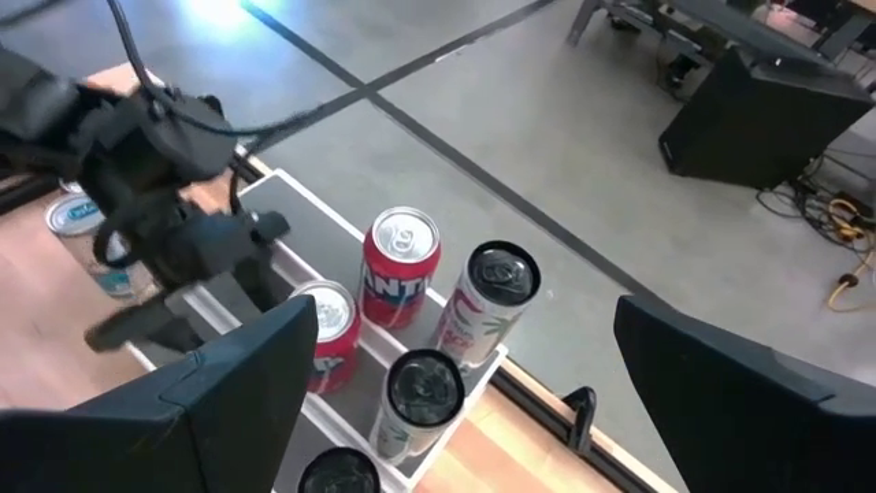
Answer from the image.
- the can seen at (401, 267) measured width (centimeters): 6.0
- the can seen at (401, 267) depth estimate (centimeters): 35.2
